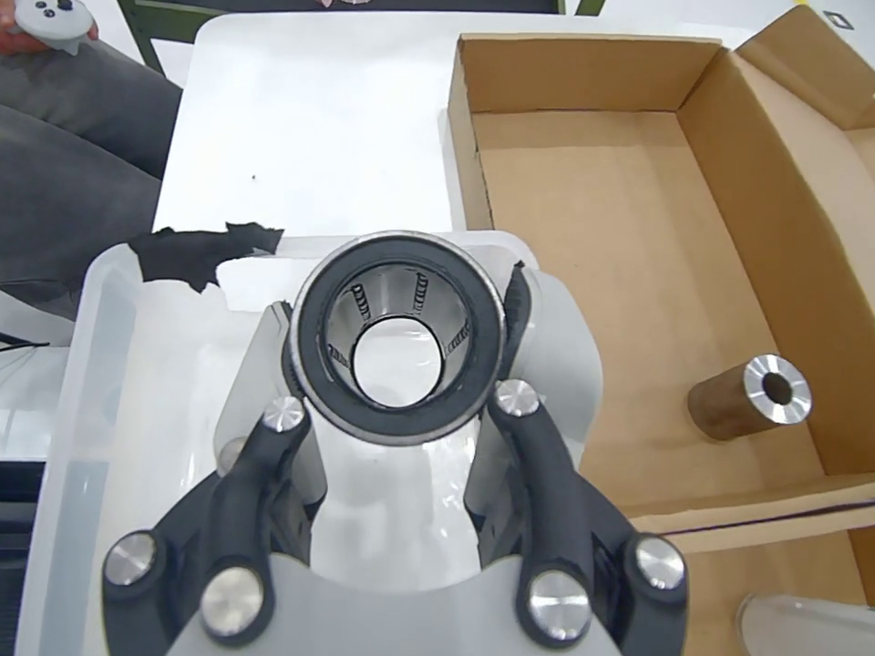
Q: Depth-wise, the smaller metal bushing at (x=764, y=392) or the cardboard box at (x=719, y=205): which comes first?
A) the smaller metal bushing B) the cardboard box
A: A) the smaller metal bushing
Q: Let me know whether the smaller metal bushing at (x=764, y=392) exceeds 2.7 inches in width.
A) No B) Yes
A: A) No
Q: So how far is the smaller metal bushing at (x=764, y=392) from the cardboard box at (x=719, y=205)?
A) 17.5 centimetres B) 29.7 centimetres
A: A) 17.5 centimetres
